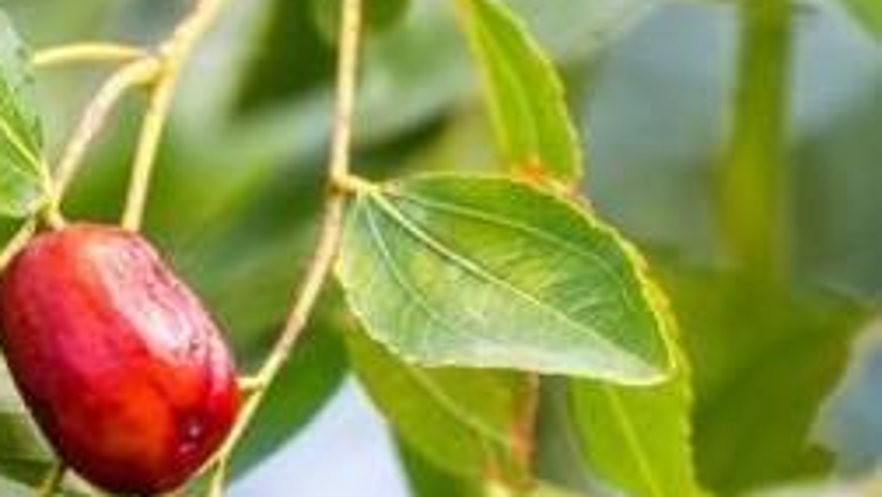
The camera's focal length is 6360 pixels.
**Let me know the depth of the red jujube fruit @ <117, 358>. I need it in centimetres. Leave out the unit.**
49.6

